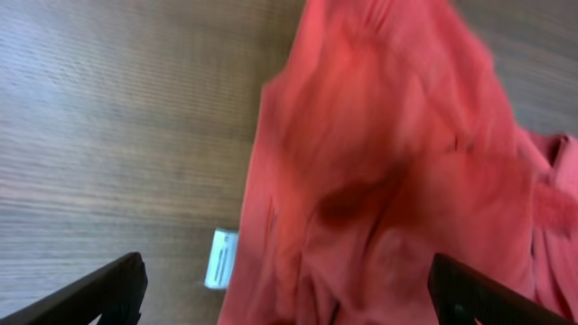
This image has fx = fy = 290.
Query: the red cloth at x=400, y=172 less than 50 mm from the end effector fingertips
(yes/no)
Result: No
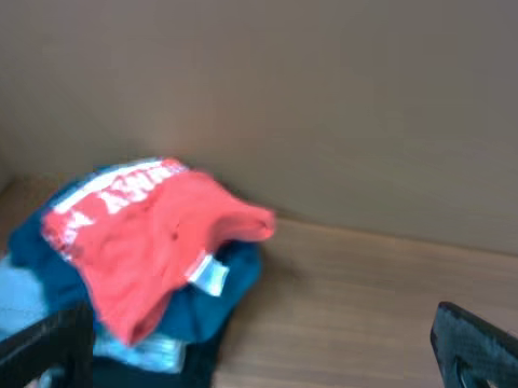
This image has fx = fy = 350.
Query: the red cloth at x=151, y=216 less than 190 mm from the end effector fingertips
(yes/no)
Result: No
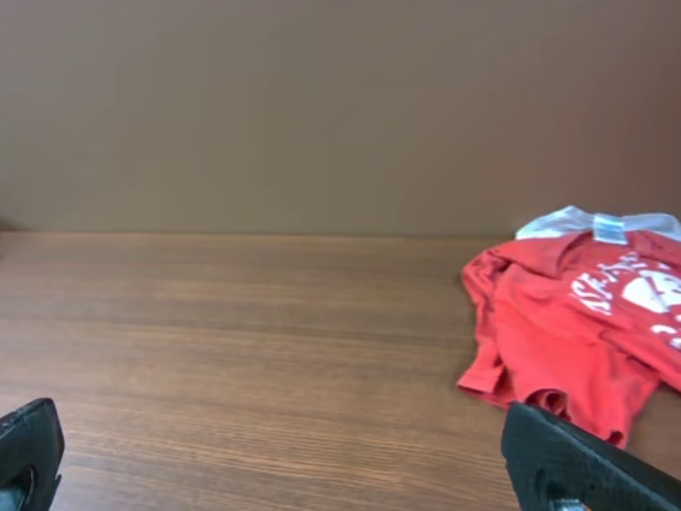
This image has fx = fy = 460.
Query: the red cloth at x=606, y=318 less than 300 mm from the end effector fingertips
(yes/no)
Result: No
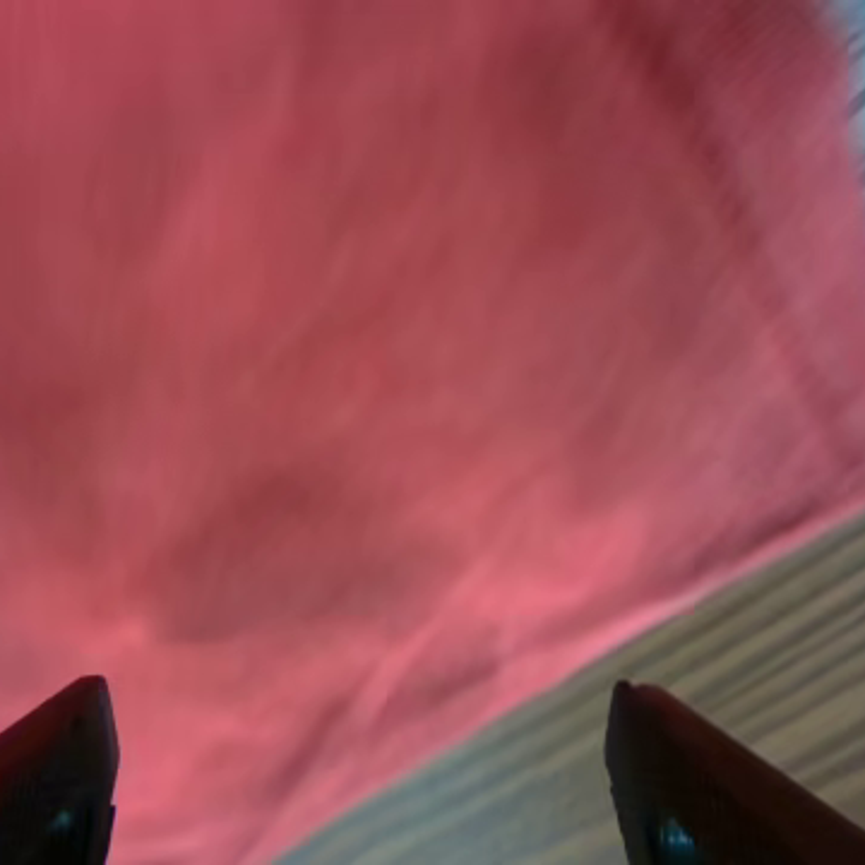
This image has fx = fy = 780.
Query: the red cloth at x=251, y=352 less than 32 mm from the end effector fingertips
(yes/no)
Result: No
